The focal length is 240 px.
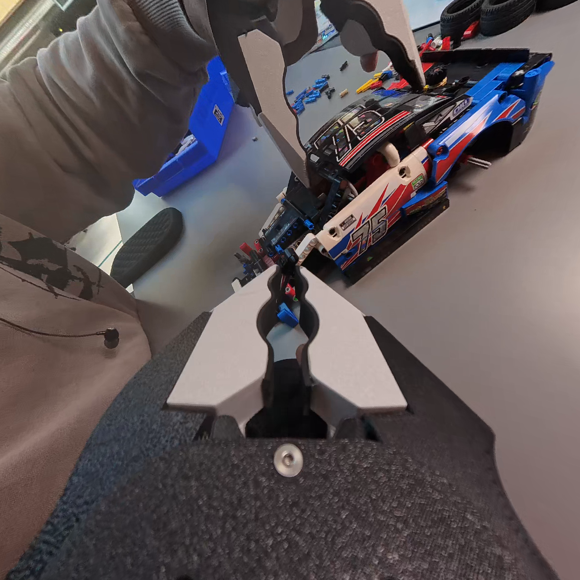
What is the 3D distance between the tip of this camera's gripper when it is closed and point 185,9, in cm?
21.8

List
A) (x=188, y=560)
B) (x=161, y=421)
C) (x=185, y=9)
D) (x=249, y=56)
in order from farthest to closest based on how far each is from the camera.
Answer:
(x=185, y=9) > (x=249, y=56) > (x=161, y=421) > (x=188, y=560)

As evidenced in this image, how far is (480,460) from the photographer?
0.053m

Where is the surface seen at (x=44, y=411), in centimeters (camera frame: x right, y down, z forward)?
(-18.4, 9.1, 18.3)

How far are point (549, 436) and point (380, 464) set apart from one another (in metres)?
0.125

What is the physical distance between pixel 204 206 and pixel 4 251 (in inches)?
10.01

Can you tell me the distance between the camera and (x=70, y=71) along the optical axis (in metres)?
0.233

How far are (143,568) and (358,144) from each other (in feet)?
0.684

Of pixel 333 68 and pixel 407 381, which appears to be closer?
pixel 407 381

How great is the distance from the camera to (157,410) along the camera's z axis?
0.062 meters

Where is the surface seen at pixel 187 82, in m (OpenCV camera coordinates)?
(-0.102, -0.207, 0.242)

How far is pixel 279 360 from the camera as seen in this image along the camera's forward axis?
208mm

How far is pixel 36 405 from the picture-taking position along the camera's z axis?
18.3cm

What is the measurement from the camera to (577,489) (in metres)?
0.103

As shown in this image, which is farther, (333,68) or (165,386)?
(333,68)

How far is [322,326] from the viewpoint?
0.089 meters

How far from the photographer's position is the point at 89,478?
0.164 ft

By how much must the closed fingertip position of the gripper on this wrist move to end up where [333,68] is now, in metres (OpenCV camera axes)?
(0.074, -0.368, 0.267)

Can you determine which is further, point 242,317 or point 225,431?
point 242,317

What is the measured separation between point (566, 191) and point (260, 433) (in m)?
0.254

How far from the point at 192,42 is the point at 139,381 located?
275mm

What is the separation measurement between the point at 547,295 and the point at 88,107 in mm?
408

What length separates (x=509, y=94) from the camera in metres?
0.163

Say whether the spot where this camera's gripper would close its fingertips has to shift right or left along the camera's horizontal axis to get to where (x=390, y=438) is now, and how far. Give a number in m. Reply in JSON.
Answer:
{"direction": "right", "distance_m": 0.023}

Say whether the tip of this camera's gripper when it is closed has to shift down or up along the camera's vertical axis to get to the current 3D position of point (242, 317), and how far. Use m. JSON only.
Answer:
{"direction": "down", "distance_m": 0.025}

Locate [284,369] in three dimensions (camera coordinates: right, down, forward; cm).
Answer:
(-0.4, 6.0, 18.2)

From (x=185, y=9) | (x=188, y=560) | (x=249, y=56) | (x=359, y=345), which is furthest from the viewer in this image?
(x=185, y=9)
